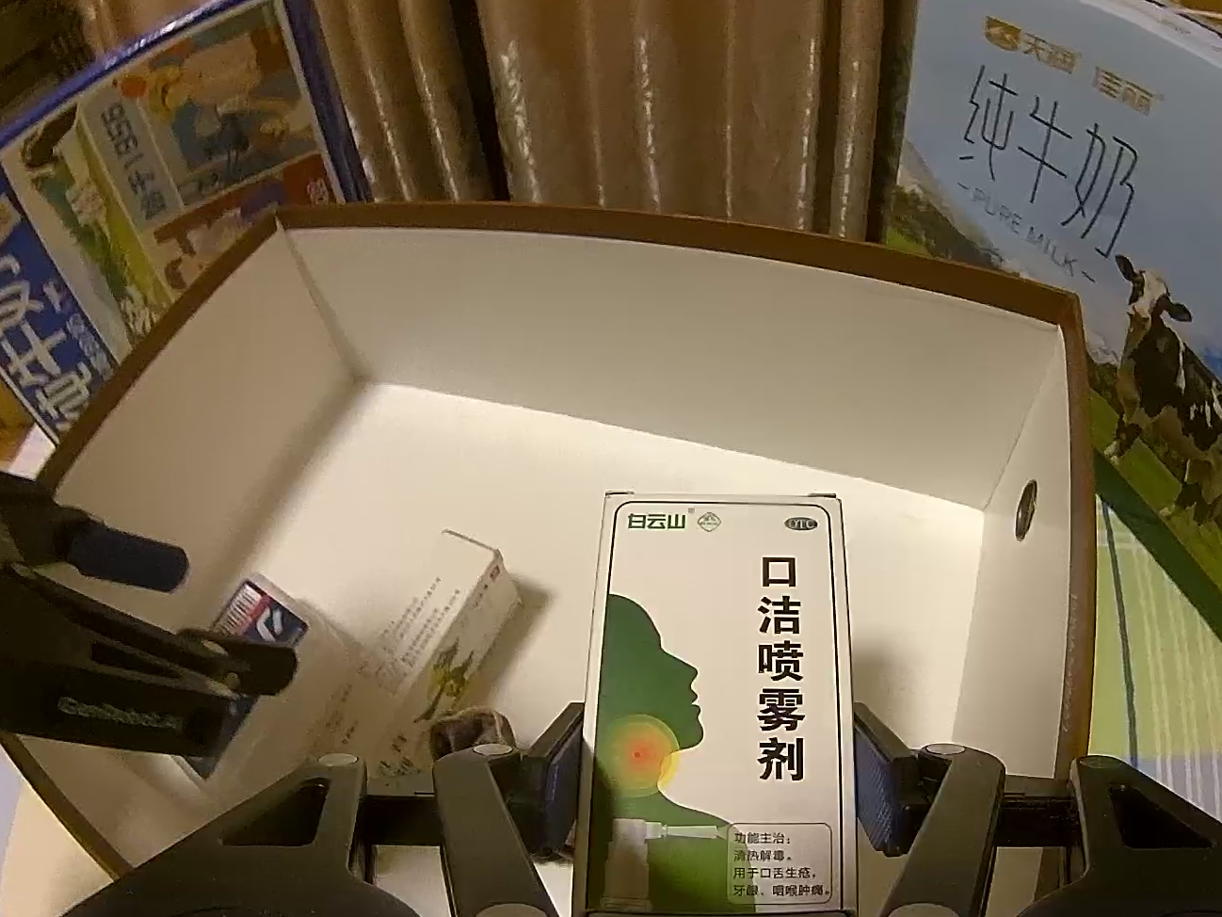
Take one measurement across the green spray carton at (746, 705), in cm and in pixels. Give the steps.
Actual span ≈ 4.9 cm
Opposite edges: (583, 705), (851, 705)
Span in pixels = 851 - 583 = 268 px
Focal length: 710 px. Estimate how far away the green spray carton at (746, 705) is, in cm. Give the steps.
Distance from the camera = focal length × actual span / span in pixels = 710 × 4.9 / 268 = 13.0 cm
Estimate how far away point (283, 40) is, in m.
0.227
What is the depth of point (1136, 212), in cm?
20.5
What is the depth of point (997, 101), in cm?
23.4
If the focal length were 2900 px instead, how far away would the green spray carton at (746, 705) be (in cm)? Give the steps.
Distance from the camera = focal length × actual span / span in pixels = 2900 × 4.9 / 268 = 53.0 cm
